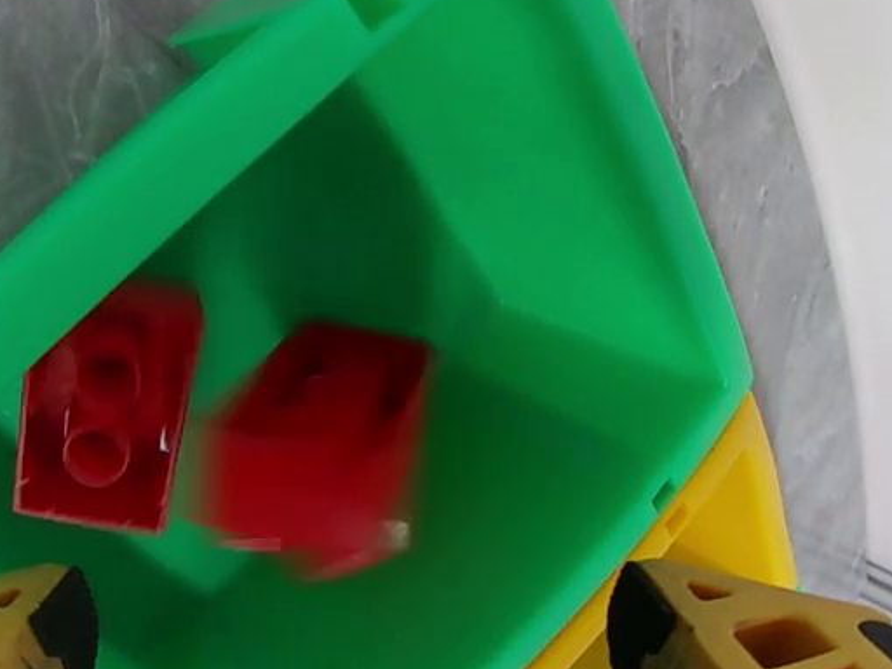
Q1. In the direction the fingers point, how far is the green bin seen at (413, 141) ahead of the jaws?
A: 16 centimetres
B: 10 centimetres
A1. B

Q2. lateral delta fingertips to the green bin seen at (413, 141)
A2. Right by 1 centimetre

Q3. How much higher or lower than the tool line is the green bin seen at (413, 141), as seen by the wrist camera?
A: down by 3 centimetres
B: up by 3 centimetres
A3. B

